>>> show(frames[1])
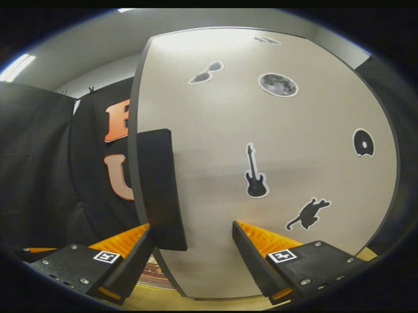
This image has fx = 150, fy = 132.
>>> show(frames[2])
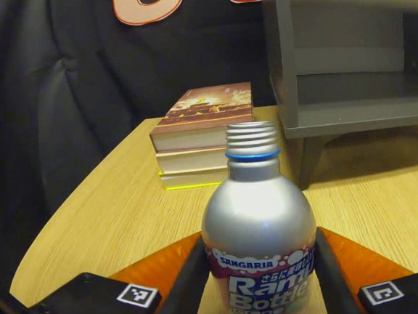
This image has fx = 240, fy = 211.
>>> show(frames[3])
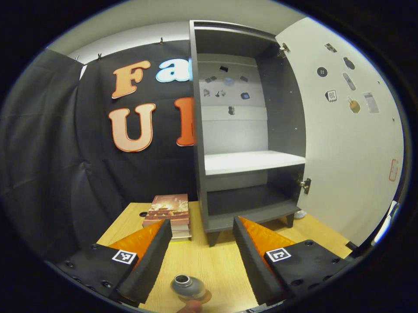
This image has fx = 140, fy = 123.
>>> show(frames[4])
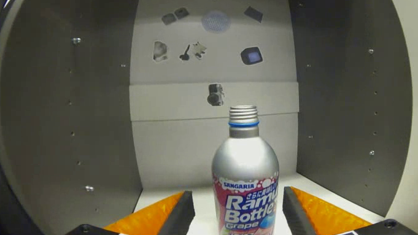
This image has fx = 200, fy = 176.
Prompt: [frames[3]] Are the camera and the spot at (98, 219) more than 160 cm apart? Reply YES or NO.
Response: NO

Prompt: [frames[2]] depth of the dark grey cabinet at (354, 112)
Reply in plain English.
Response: 27.4 cm from the camera.

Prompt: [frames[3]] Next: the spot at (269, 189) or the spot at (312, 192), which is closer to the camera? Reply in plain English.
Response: The closer one is the spot at (312, 192).

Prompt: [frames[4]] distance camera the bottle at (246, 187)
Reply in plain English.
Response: The bottle at (246, 187) sits about 15.4 cm away.

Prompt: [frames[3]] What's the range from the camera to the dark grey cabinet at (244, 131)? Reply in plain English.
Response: Around 65.8 cm.

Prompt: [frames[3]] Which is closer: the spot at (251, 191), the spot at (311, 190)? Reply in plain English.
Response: the spot at (311, 190)

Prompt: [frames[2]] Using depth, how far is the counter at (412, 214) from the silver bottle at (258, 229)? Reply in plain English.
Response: ~29.4 cm

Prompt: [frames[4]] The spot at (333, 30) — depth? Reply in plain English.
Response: Close to 26.6 cm.

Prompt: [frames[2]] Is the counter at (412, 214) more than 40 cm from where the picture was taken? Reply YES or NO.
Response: NO

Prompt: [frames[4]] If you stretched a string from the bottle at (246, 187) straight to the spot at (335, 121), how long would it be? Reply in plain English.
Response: approx 24.4 cm

